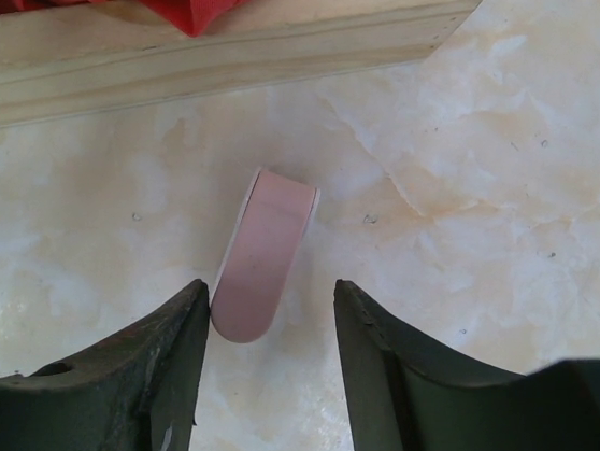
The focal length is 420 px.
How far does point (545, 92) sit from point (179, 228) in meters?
0.18

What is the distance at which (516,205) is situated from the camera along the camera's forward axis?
7.68 inches

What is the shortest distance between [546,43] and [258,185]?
0.504ft

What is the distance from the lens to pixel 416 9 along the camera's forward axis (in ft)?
0.46

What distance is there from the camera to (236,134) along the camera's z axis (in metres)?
0.18

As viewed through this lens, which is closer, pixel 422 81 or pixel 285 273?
pixel 285 273

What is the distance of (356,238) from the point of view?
0.19m

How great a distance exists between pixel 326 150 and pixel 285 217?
50 millimetres

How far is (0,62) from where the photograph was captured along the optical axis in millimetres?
124

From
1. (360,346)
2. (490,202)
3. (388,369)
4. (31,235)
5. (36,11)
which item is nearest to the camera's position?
(388,369)

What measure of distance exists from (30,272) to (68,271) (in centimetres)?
1.5

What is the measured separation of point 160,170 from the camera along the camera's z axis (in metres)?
0.18

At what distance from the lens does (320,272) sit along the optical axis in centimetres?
18.4

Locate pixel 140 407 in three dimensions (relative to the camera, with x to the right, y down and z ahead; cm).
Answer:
(-2.7, 3.1, 7.1)

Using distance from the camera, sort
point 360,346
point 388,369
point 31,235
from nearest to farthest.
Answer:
point 388,369
point 360,346
point 31,235

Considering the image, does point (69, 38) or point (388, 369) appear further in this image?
point (69, 38)

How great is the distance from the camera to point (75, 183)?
173mm

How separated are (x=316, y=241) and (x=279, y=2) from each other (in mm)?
94

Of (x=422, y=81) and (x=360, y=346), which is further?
(x=422, y=81)

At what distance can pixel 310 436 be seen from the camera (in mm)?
182

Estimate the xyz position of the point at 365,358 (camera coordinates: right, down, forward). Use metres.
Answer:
(0.015, 0.030, 0.095)

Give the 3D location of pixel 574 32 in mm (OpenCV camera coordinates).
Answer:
(128, -90, 200)

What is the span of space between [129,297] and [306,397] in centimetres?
8.8
